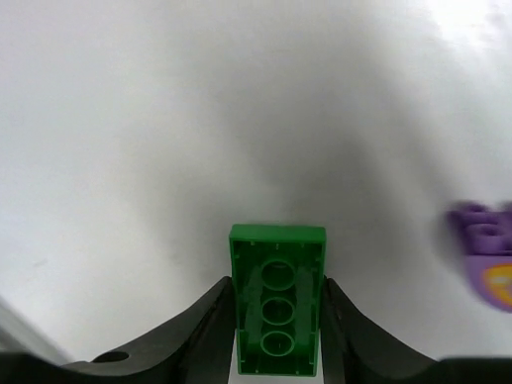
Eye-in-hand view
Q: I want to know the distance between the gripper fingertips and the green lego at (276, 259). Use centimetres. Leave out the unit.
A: 2.3
